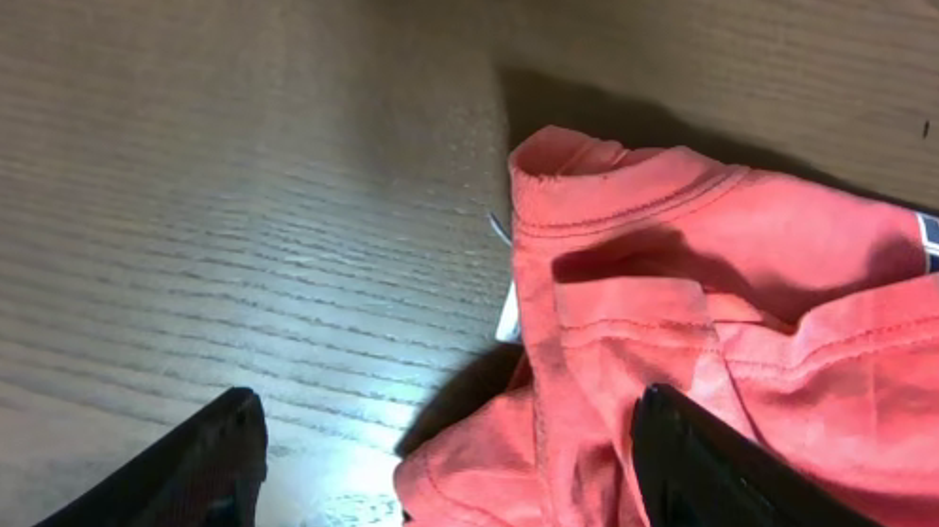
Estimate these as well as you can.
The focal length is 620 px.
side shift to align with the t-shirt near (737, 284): 0.093 m right.
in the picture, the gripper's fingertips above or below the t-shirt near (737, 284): Below.
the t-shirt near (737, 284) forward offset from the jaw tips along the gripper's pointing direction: 0.095 m.
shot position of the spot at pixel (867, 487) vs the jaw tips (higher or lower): Lower.
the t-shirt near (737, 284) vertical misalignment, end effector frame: 0.039 m down.
